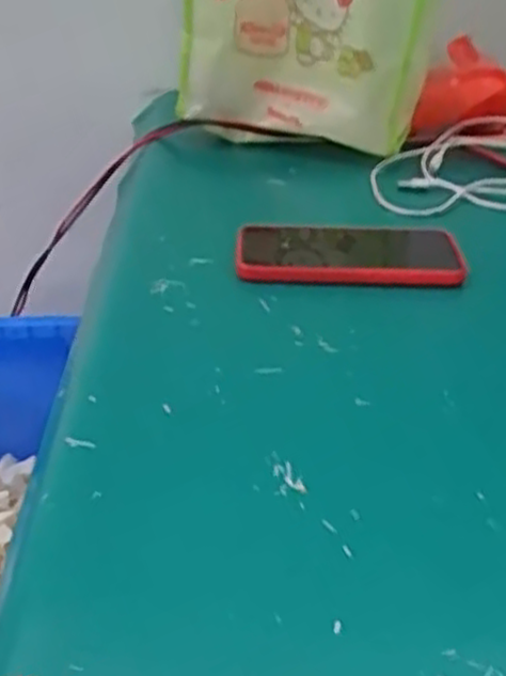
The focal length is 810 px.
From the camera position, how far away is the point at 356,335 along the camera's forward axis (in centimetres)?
53.1

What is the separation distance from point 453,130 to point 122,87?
381 millimetres

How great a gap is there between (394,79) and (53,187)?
1.716 feet

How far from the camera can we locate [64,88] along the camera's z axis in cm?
87.9

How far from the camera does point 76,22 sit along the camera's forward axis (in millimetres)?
760

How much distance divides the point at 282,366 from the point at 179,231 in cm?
22.4

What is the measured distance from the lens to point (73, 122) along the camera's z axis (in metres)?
0.965

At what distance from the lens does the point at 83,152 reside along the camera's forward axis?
41.21 inches

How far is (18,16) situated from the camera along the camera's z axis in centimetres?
68.7

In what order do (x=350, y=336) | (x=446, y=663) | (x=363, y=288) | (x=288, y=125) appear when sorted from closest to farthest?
1. (x=446, y=663)
2. (x=350, y=336)
3. (x=363, y=288)
4. (x=288, y=125)

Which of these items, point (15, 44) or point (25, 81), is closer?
point (15, 44)

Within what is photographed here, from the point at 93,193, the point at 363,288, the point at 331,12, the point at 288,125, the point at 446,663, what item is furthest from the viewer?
the point at 93,193

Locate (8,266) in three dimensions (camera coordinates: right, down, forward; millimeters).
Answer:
(-366, -106, 1199)

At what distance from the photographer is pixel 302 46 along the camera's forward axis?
77.3cm

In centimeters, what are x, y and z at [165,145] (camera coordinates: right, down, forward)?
(-9.1, -19.9, 84.7)

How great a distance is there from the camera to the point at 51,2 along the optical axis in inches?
27.18

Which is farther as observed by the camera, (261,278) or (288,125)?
(288,125)

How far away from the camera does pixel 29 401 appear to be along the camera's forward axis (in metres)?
0.955

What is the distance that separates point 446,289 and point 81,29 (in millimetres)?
440

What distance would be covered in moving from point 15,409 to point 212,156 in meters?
0.384

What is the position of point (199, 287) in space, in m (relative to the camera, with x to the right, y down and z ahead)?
(-0.039, -0.036, 0.580)

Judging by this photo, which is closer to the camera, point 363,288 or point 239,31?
point 363,288

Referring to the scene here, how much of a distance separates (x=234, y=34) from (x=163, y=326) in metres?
0.377
